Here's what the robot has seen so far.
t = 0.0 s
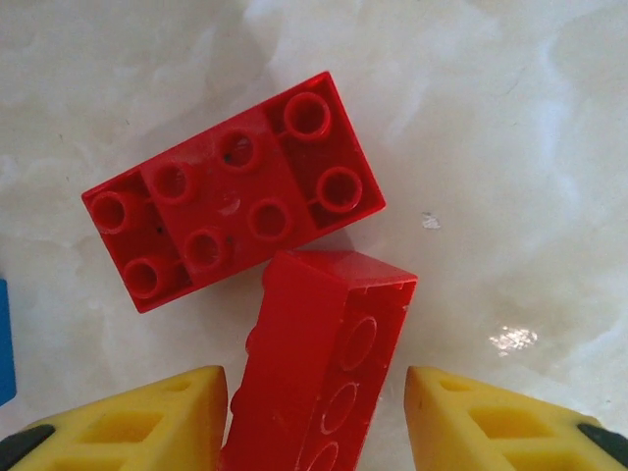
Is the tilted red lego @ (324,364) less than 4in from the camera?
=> Yes
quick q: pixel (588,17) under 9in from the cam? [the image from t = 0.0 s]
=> Yes
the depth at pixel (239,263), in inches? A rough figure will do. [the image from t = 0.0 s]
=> 3
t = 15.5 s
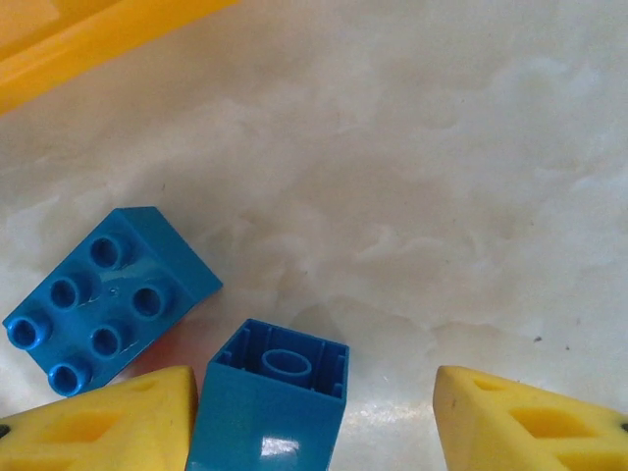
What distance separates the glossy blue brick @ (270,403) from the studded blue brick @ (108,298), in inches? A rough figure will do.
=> 2
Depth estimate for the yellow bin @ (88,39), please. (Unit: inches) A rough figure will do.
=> 4
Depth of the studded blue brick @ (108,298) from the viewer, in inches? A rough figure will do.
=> 4
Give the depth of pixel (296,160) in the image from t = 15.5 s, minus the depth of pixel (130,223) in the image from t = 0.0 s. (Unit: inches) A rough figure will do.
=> 1
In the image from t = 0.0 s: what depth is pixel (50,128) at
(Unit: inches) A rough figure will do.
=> 4
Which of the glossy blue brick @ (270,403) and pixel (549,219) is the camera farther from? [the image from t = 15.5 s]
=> pixel (549,219)
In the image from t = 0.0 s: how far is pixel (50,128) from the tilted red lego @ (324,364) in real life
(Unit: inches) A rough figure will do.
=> 4
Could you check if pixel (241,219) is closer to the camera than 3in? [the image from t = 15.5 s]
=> No
